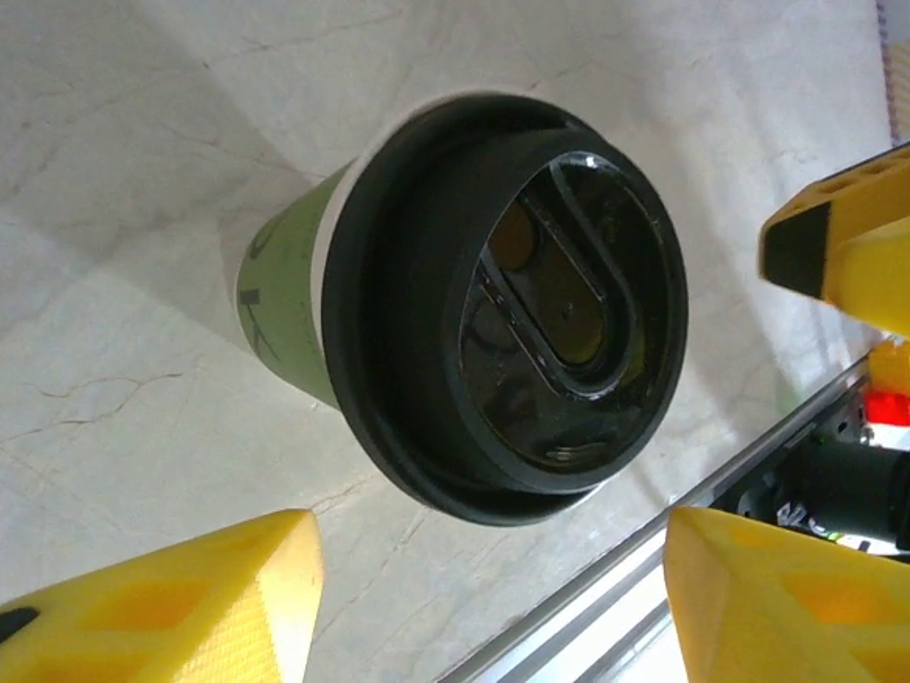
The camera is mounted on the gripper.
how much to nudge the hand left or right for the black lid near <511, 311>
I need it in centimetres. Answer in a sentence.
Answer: Centering the tool tip on the black lid near <511, 311> calls for a sideways translation of 0.4 centimeters right.
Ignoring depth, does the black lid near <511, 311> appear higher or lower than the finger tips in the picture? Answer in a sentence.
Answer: The black lid near <511, 311> is higher in the picture.
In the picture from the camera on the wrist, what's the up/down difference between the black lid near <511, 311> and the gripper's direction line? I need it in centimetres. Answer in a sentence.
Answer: Looking through the wrist camera, the vertical separation between the gripper's forward line and the black lid near <511, 311> is 2.2 centimeters up.
